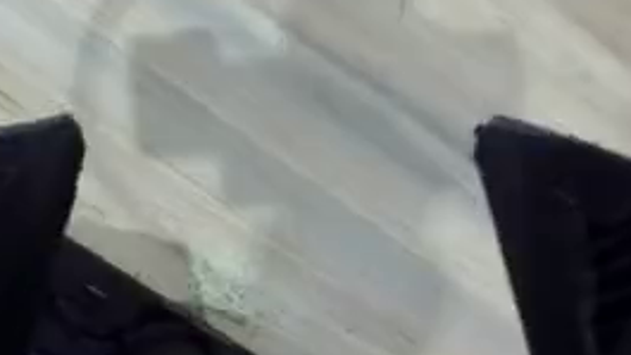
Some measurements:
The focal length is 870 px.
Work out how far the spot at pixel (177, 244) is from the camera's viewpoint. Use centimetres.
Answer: 45.9
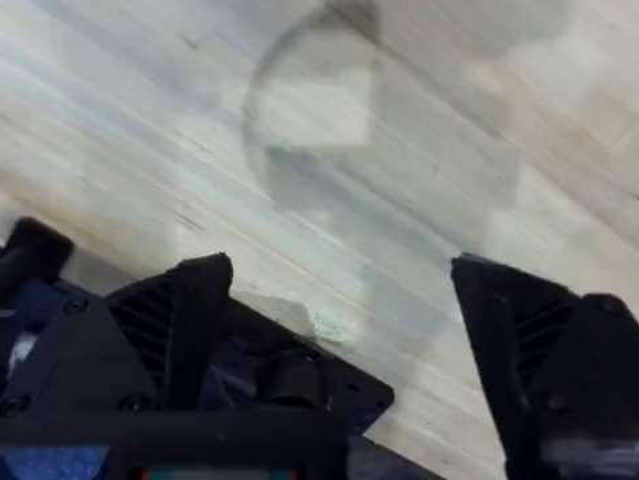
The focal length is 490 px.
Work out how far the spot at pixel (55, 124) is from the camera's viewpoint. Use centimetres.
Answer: 37.7
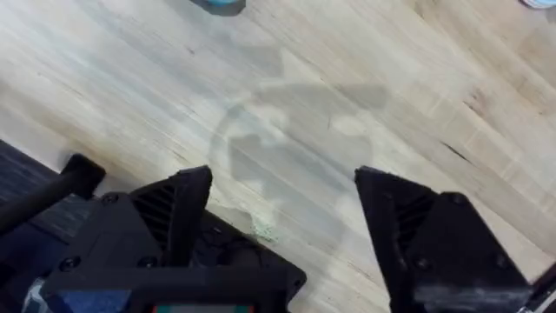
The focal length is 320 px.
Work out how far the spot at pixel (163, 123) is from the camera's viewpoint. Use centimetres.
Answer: 42.0
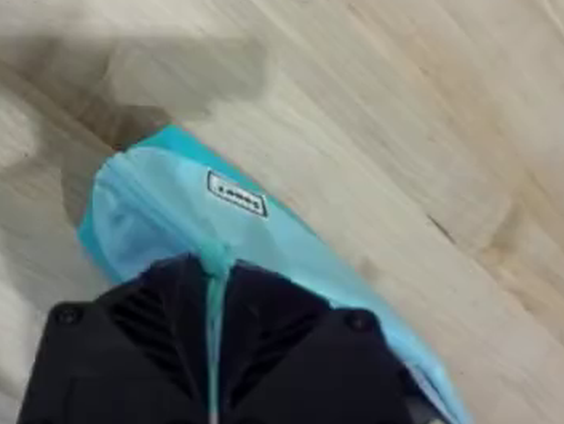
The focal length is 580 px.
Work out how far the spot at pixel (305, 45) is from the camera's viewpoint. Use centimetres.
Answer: 32.4
